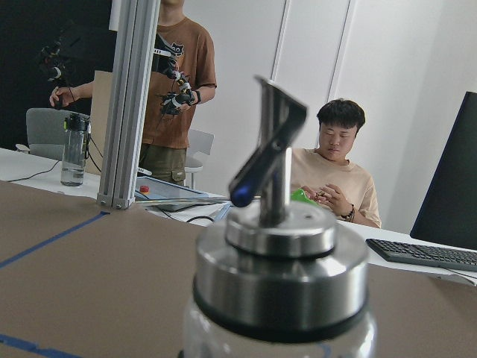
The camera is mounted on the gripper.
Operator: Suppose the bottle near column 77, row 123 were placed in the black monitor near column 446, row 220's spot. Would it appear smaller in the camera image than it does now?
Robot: no
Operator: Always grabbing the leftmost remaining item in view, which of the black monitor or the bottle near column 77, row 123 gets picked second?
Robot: the black monitor
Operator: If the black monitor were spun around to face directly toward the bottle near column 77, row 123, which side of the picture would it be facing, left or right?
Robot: left
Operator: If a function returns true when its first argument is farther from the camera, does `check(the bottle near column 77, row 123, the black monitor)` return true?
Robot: yes
